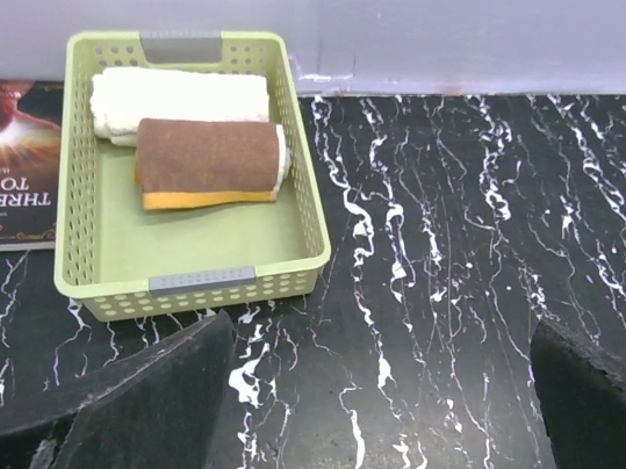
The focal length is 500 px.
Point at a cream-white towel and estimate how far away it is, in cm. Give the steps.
Pixel: (180, 102)
Endpoints: (90, 106), (268, 106)
Size in the image = 268 - 90 = 178 px
Real size ≈ 16.9 cm
Depth = focal length * real size / size in the image = 500 * 16.9 / 178 = 47.5 cm
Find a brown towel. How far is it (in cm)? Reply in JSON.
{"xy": [207, 160], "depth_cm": 46.7}
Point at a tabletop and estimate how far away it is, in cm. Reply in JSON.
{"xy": [483, 271], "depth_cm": 54.4}
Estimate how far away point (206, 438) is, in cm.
13.0
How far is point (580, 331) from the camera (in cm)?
53.1
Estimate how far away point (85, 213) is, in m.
0.444
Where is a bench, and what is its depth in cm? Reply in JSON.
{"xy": [552, 213], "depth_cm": 60.5}
